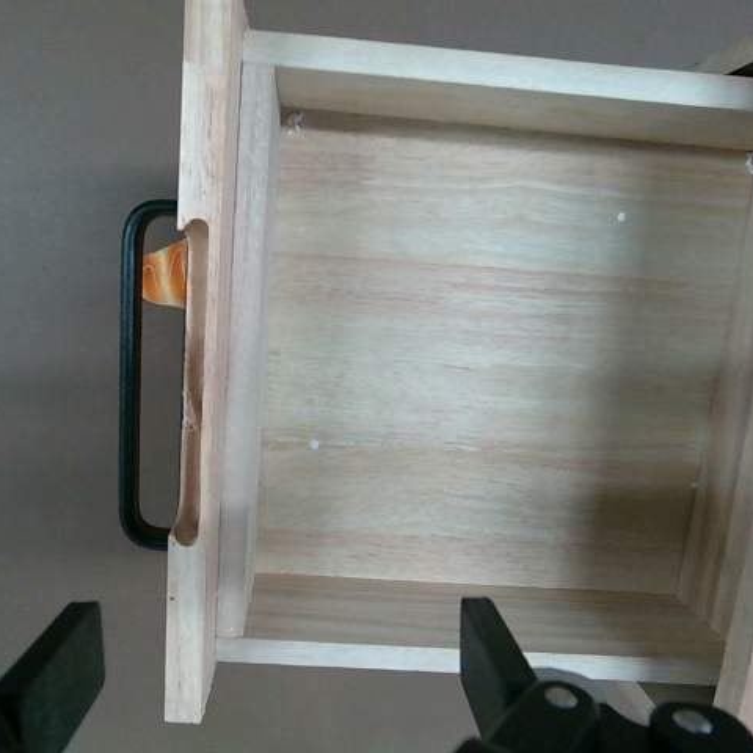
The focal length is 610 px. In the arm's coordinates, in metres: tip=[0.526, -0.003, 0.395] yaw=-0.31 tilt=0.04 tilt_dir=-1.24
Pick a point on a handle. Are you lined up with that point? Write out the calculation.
Handle: pixel (152, 537)
Spot straight below the gripper: (291, 413)
Gap right in the picture ≈ -0.069 m
Gap up in the picture ≈ -0.048 m
Picture right, in the arm's axes = (cos(yaw), sin(yaw)) = (cos(-0.31), sin(-0.31)) = (0.952, -0.305)
Picture up, in the arm's axes = (-sin(yaw), cos(yaw)) = (0.305, 0.952)
Move = gap right · picture right + gap up · picture up = -0.069 · (0.952, -0.305) + (-0.048) · (0.305, 0.952) = (-0.080, -0.025) m
Target = tip + move = (0.526, -0.003) + (-0.080, -0.025) = (0.446, -0.028) m
Length of the move = √((-0.080)² + (-0.025)²) = 0.084 m
Lined up (within 0.02 m)? 0.084 ≥ 0.02, so no
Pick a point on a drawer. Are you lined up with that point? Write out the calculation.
Drawer: pixel (504, 301)
Spot straight below the gripper: (291, 413)
Gap right in the picture ≈ 0.118 m
Gap up in the picture ≈ 0.062 m
Picture right, in the arm's axes = (cos(yaw), sin(yaw)) = (cos(-0.31), sin(-0.31)) = (0.952, -0.305)
Picture up, in the arm's axes = (-sin(yaw), cos(yaw)) = (0.305, 0.952)
Move = gap right · picture right + gap up · picture up = 0.118 · (0.952, -0.305) + 0.062 · (0.305, 0.952) = (0.131, 0.023) m
Target = tip + move = (0.526, -0.003) + (0.131, 0.023) = (0.657, 0.020) m
Length of the move = √(0.131² + 0.023²) = 0.133 m
Lined up (within 0.02 m)? 0.133 ≥ 0.02, so no
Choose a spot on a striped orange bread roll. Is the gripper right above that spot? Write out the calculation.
Striped orange bread roll: pixel (163, 281)
Spot straight below the gripper: (291, 413)
Gap right in the picture ≈ -0.109 m
Gap up in the picture ≈ 0.069 m
Picture right, in the arm's axes = (cos(yaw), sin(yaw)) = (cos(-0.31), sin(-0.31)) = (0.952, -0.305)
Picture up, in the arm's axes = (-sin(yaw), cos(yaw)) = (0.305, 0.952)
Move = gap right · picture right + gap up · picture up = -0.109 · (0.952, -0.305) + 0.069 · (0.305, 0.952) = (-0.083, 0.099) m
Target = tip + move = (0.526, -0.003) + (-0.083, 0.099) = (0.443, 0.096) m
Length of the move = √((-0.083)² + 0.099²) = 0.129 m
Lined up (within 0.02 m)? 0.129 ≥ 0.02, so no
